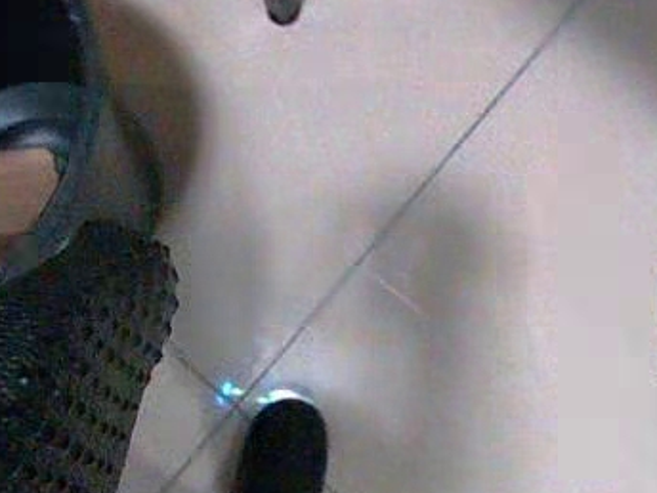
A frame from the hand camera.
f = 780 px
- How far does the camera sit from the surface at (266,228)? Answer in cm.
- Around 63.2 cm
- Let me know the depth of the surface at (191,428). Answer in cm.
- Around 62.1 cm
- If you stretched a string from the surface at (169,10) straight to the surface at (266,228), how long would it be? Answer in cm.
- Around 19.9 cm
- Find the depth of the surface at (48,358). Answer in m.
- Around 0.073 m
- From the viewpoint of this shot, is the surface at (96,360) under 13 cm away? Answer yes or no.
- Yes
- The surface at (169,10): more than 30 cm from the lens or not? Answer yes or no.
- Yes
